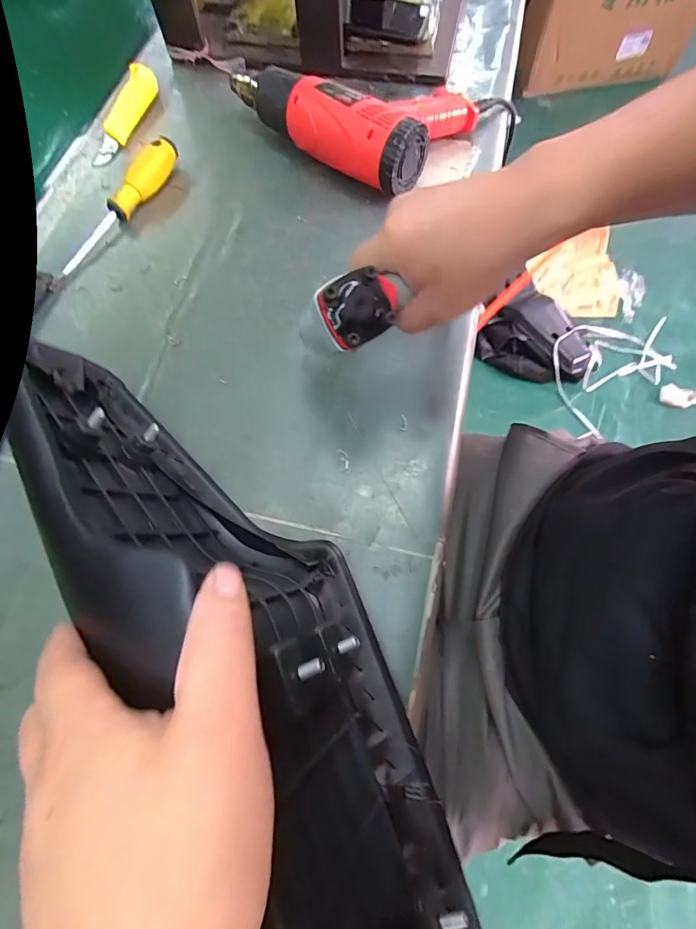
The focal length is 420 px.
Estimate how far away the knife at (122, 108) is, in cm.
54.5
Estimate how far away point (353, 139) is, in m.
0.464
